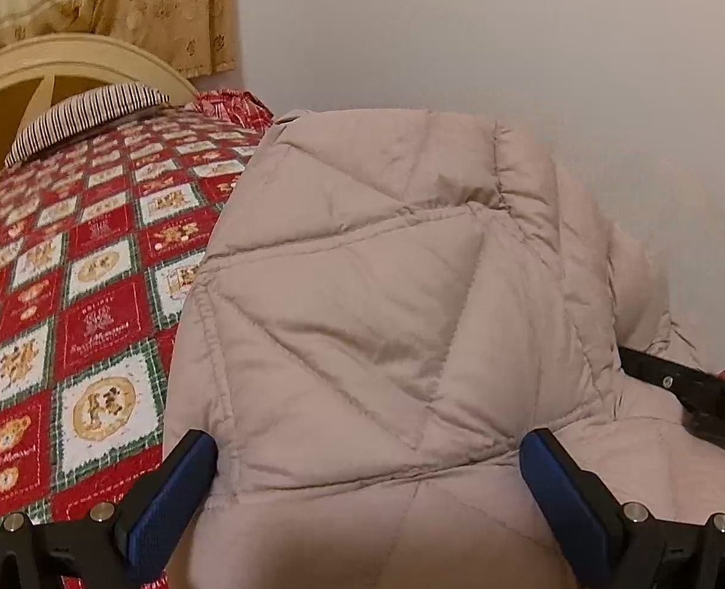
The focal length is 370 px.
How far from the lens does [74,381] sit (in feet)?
0.615

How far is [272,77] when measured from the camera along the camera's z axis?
1526 millimetres

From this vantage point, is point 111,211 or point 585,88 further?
point 585,88

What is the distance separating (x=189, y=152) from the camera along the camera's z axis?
0.599 metres

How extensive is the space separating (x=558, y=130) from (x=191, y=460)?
106.9 cm

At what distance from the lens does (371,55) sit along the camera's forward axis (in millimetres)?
1295

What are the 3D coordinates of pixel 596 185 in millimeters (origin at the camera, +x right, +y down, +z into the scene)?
(615, -301, 802)

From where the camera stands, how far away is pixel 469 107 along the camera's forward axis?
1.048 meters

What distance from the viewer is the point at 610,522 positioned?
2.25 inches

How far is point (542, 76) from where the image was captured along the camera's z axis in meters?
0.789

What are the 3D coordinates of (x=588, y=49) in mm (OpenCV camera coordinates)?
(563, -637, 640)

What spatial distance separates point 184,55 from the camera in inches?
46.41

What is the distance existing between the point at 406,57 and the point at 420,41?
0.328 ft

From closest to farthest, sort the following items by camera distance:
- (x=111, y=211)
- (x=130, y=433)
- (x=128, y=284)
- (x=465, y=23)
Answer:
(x=130, y=433), (x=128, y=284), (x=111, y=211), (x=465, y=23)

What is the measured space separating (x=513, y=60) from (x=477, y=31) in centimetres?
16.4

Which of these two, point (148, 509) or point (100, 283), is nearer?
point (148, 509)

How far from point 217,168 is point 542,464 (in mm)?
559

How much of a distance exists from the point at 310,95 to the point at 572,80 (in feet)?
4.339

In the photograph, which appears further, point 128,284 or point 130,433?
point 128,284

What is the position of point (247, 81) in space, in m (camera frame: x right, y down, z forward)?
(-0.540, -1.022, 1.469)

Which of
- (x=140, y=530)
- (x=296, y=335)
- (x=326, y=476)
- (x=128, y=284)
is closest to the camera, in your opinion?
(x=140, y=530)

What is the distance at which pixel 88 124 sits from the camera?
0.862m

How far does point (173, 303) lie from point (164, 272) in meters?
0.051
